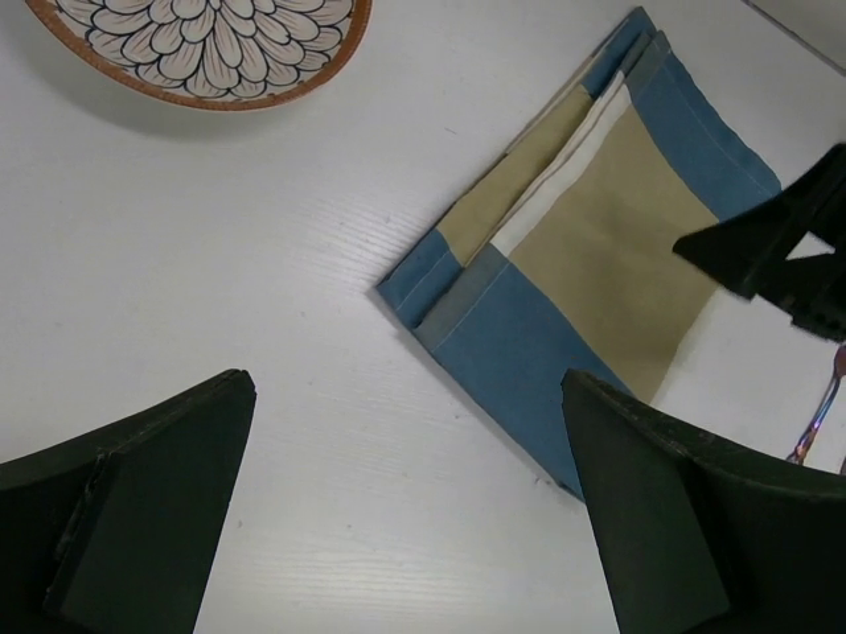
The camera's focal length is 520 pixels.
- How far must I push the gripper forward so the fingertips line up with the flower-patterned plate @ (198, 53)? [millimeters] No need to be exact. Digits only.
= 251
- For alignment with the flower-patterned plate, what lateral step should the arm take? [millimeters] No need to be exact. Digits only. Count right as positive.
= -135
